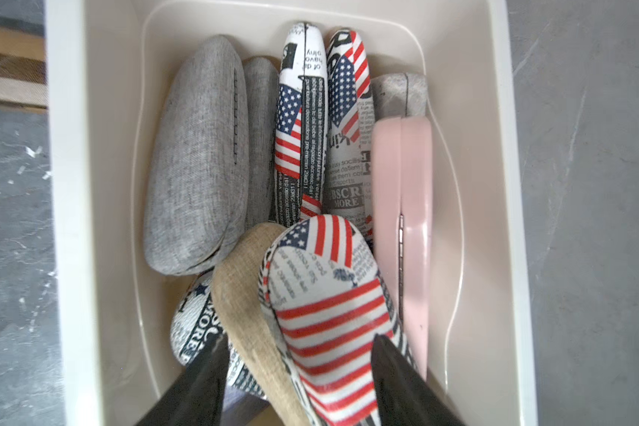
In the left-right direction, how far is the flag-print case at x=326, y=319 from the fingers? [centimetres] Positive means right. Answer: 0.9
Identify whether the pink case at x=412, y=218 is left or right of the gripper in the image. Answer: right
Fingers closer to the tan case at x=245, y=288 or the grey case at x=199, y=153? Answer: tan case
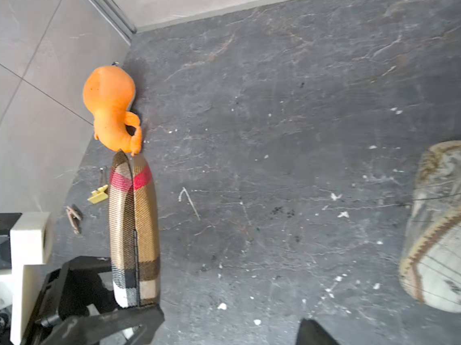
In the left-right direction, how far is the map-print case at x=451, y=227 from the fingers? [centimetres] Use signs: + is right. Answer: 24.0
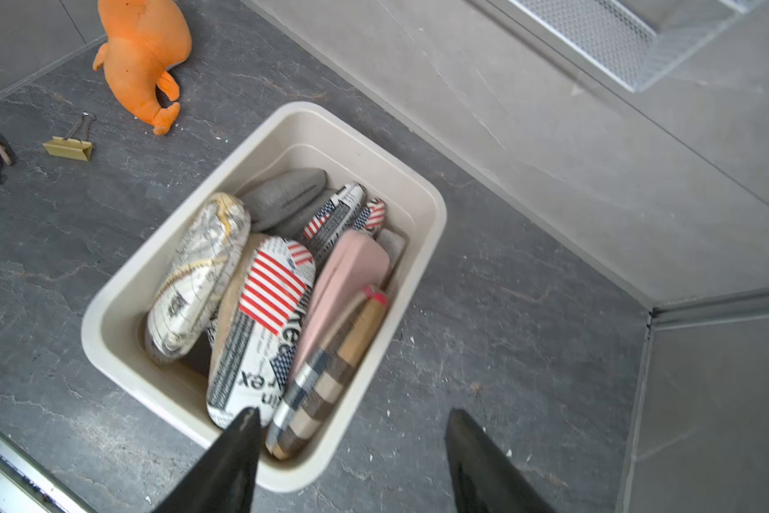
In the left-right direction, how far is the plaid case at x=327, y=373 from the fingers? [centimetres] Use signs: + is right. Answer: -2.9
